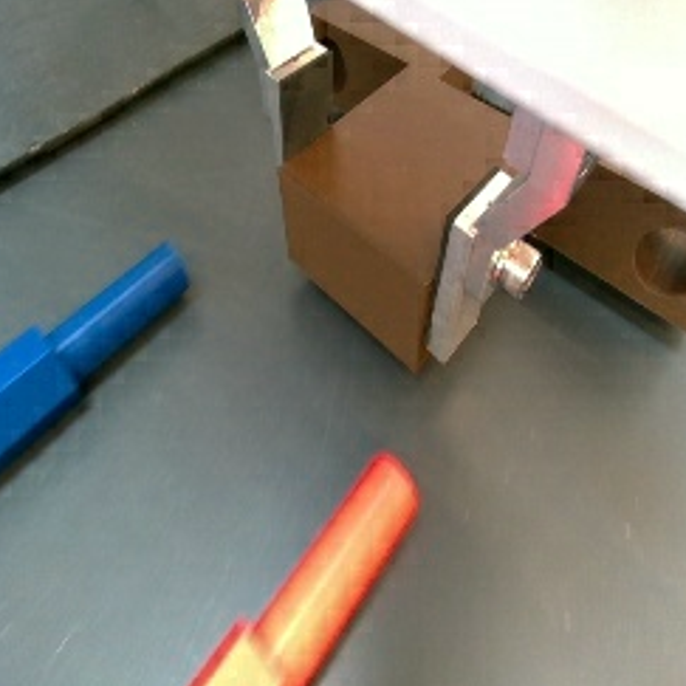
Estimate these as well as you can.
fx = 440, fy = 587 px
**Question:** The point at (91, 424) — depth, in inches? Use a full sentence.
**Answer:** Seen from the camera, the point at (91, 424) lies at a depth of 5.5 inches.

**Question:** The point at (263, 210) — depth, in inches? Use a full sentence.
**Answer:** Seen from the camera, the point at (263, 210) lies at a depth of 7.5 inches.

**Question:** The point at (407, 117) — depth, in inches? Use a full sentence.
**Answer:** Seen from the camera, the point at (407, 117) lies at a depth of 6.8 inches.

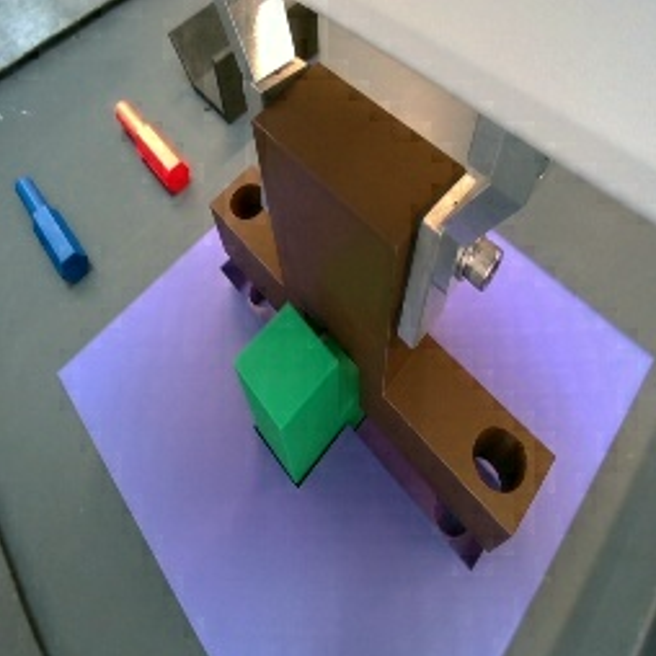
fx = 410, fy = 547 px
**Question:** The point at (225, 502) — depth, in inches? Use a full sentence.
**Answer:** Seen from the camera, the point at (225, 502) lies at a depth of 7.6 inches.

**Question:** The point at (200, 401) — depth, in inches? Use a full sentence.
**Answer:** Seen from the camera, the point at (200, 401) lies at a depth of 8.4 inches.

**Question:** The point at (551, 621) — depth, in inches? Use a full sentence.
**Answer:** Seen from the camera, the point at (551, 621) lies at a depth of 8.5 inches.

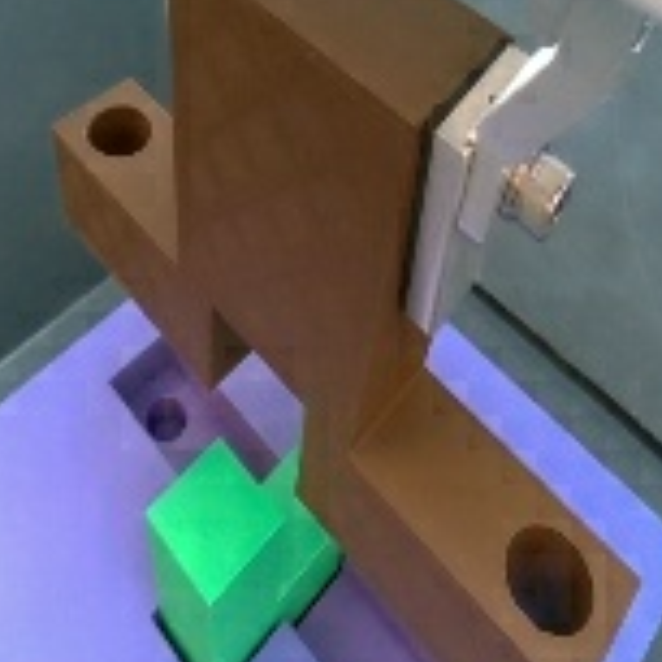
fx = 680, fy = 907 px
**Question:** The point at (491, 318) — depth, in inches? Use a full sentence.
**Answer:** Seen from the camera, the point at (491, 318) lies at a depth of 15.8 inches.

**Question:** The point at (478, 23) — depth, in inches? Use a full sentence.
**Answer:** Seen from the camera, the point at (478, 23) lies at a depth of 4.7 inches.

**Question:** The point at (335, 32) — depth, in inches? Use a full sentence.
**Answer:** Seen from the camera, the point at (335, 32) lies at a depth of 4.4 inches.

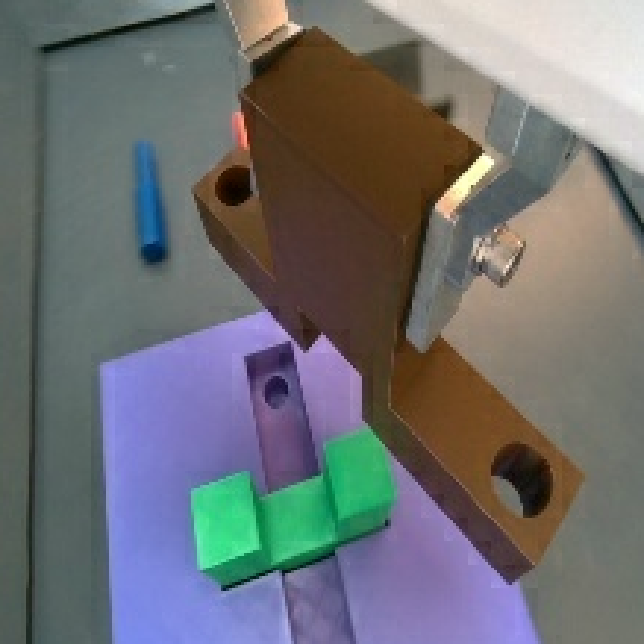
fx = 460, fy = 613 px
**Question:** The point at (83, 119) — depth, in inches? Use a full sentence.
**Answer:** Seen from the camera, the point at (83, 119) lies at a depth of 19.0 inches.

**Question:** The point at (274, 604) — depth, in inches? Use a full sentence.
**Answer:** Seen from the camera, the point at (274, 604) lies at a depth of 10.3 inches.

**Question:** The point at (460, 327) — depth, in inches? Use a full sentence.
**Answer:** Seen from the camera, the point at (460, 327) lies at a depth of 15.2 inches.

